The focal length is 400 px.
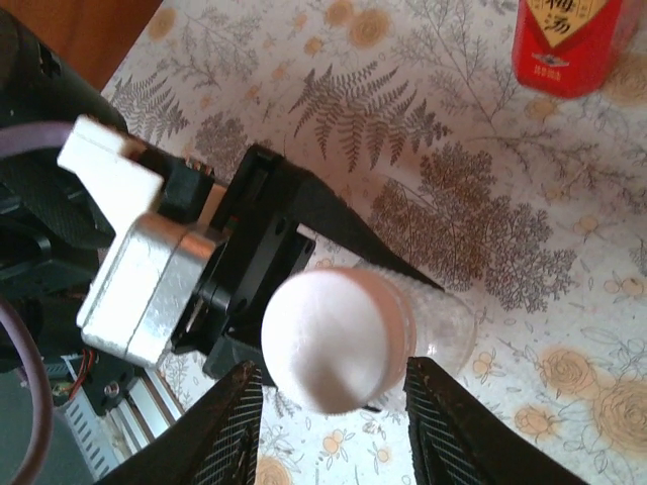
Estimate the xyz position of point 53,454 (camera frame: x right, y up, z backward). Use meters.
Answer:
(-0.297, -0.227, -0.425)

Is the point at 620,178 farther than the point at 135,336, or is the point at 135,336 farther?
the point at 620,178

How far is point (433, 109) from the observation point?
0.32 m

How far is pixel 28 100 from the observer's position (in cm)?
13.6

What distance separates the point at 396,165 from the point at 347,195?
0.05 m

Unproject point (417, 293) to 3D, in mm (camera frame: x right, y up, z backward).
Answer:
(38, -20, -165)

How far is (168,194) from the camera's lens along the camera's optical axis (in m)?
0.12

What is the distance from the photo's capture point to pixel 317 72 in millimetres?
379

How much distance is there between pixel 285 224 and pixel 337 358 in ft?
0.28

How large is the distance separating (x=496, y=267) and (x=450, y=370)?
0.14 metres

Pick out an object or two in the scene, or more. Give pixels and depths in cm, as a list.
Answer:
- red bottle (566,40): 22.8 cm
- white cap (334,337): 10.5 cm

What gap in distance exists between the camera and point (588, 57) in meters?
0.23

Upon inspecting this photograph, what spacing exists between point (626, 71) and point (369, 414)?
30.6 cm

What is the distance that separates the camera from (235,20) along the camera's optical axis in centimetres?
44.2

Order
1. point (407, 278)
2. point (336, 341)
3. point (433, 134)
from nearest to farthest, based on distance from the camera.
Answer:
point (336, 341), point (407, 278), point (433, 134)

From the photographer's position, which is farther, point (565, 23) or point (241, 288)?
point (565, 23)

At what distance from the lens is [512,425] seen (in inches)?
10.20

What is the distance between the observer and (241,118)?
409 millimetres
